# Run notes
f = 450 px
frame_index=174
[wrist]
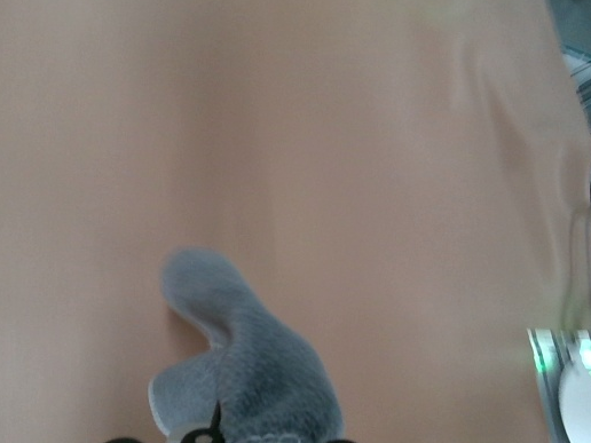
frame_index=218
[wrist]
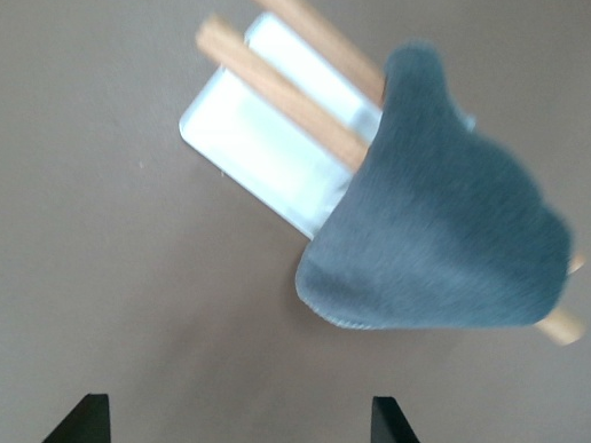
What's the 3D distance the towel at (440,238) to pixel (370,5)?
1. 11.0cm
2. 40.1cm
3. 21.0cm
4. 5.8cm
3. 21.0cm
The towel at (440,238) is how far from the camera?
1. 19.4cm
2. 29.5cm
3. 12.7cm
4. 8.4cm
1. 19.4cm
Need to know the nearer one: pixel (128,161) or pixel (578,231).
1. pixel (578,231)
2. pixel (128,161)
2. pixel (128,161)
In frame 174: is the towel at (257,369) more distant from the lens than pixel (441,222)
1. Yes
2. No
2. No
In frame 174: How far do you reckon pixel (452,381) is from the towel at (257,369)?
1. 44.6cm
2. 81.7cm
1. 44.6cm
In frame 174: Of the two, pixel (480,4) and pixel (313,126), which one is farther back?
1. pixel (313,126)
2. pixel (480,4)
2. pixel (480,4)
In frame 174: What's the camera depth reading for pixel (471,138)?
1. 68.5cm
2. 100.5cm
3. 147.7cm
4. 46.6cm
1. 68.5cm
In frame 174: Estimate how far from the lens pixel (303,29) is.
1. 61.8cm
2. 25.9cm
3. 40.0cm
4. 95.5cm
1. 61.8cm
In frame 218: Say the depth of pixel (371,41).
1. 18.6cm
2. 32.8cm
2. 32.8cm
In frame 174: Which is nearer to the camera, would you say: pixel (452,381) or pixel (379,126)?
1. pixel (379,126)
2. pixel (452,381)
2. pixel (452,381)
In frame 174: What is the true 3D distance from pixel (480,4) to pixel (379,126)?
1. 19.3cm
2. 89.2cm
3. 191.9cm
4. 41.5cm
4. 41.5cm
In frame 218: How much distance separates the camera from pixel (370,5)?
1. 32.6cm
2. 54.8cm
1. 32.6cm
